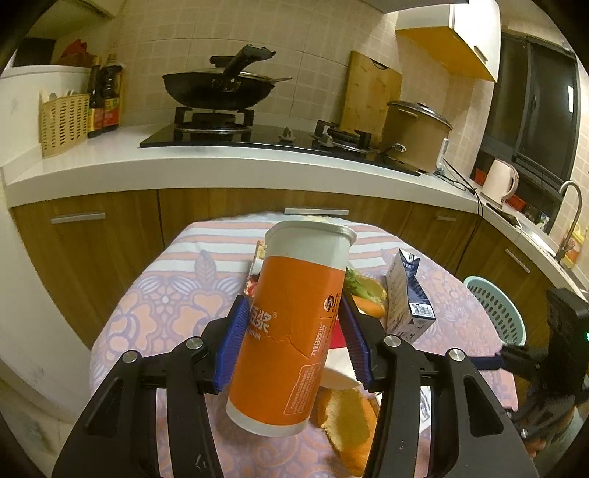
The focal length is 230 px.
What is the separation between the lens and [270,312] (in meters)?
0.10

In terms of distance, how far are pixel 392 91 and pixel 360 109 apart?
0.23 metres

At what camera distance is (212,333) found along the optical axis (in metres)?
0.09

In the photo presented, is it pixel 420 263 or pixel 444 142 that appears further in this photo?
pixel 444 142

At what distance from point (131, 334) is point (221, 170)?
0.857 feet

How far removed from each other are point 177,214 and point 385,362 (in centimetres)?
38.1

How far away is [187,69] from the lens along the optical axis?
0.58 metres

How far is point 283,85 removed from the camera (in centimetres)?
74.6

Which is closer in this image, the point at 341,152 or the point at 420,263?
the point at 420,263

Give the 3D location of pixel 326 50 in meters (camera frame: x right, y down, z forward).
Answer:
(0.135, -0.810, 0.687)

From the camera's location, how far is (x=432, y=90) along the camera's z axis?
0.91 metres

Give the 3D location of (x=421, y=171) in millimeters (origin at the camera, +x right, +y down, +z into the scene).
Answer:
(466, -265, 708)

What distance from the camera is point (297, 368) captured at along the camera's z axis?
93mm

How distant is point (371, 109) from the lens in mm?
862

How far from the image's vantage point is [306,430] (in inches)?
5.51

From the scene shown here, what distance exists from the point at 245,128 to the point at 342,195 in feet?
1.09

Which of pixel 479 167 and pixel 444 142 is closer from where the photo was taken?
pixel 444 142

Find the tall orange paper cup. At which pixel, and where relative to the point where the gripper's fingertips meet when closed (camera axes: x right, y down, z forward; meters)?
(295, 331), offset (0.001, 0.005, -0.033)

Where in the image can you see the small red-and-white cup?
[337,336]
